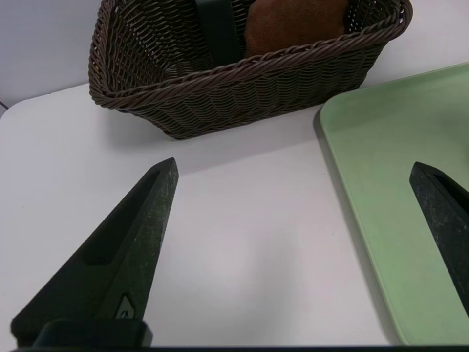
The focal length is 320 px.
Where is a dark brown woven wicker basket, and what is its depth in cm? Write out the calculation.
Location: (190, 103)
Edge pixels: (89, 69), (368, 69)
Size in the image = 368 − 89 = 279 px
Real size ≈ 27.4 cm
Distance from the camera = focal length × real size ÷ size in the image = 320 × 27.4 ÷ 279 = 31.4 cm
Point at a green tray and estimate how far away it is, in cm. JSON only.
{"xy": [434, 118], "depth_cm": 32.3}
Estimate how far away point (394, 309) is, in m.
0.233
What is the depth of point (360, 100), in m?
0.349
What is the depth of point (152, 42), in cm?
40.2
